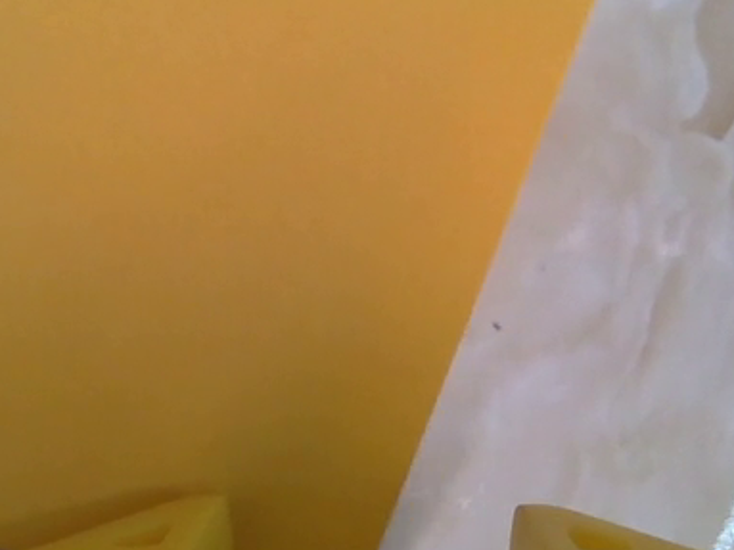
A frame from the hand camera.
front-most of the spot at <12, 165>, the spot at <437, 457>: The spot at <12, 165>
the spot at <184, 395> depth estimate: 85 millimeters
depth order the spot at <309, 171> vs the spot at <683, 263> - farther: The spot at <683, 263>
